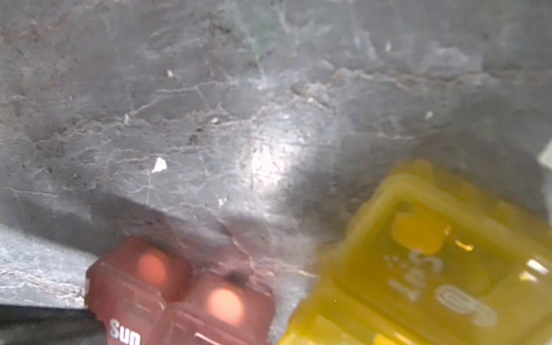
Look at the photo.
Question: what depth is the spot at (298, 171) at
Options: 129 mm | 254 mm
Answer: 129 mm

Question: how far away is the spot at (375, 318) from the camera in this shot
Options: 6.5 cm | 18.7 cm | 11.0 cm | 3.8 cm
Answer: 11.0 cm

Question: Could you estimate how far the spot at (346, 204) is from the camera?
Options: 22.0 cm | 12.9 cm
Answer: 12.9 cm

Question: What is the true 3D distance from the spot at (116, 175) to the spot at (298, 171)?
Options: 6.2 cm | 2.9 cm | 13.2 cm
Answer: 6.2 cm

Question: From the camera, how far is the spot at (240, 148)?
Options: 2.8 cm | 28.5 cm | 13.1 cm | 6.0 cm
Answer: 13.1 cm

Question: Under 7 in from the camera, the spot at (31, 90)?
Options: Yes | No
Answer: Yes

